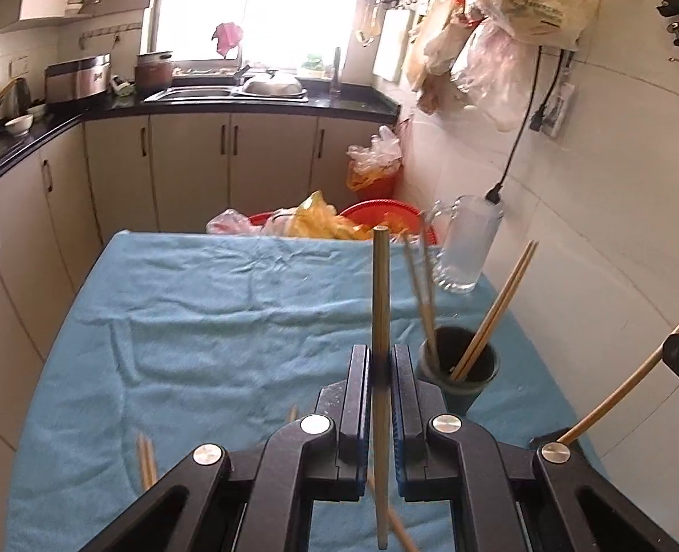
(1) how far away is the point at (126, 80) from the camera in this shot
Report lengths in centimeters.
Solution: 147.5 centimeters.
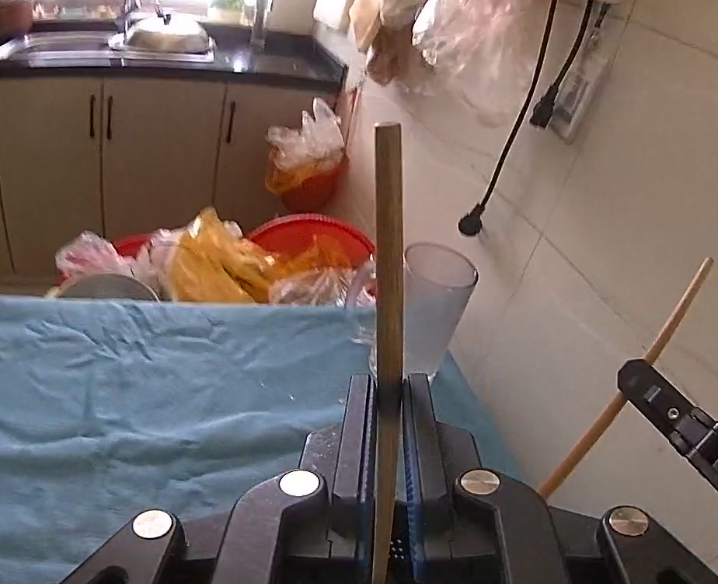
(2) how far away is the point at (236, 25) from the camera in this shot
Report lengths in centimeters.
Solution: 157.2 centimeters.
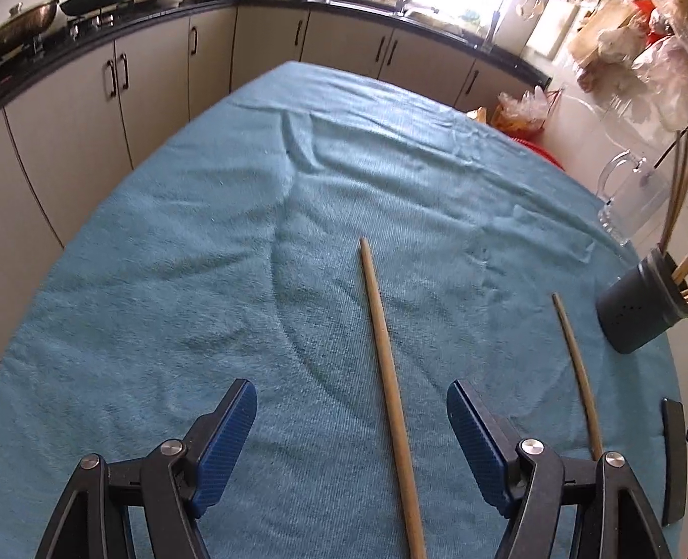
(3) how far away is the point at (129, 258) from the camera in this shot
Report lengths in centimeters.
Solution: 16.3 centimeters.
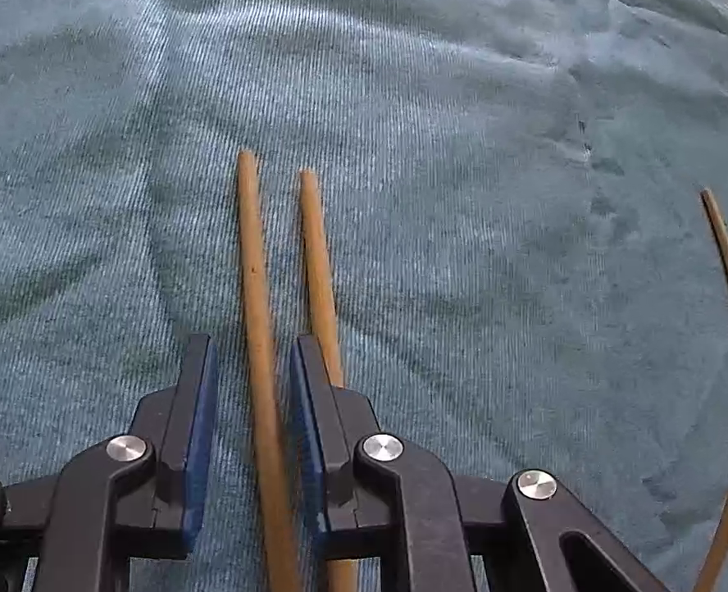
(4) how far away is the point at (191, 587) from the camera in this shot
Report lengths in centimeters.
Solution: 11.0 centimeters.
